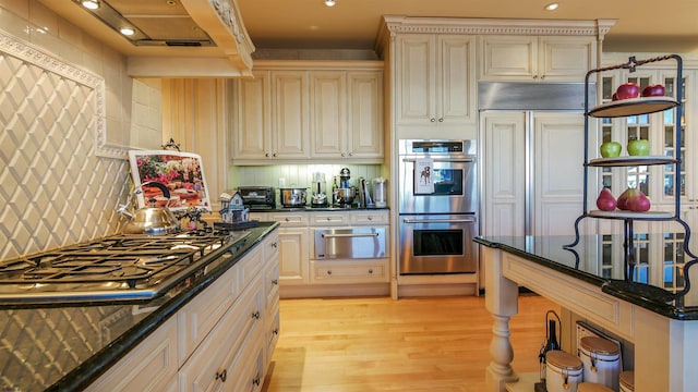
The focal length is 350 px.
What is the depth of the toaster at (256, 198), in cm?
359.6
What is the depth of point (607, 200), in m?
1.307
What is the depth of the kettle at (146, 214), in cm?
164.6
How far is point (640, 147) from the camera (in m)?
1.274
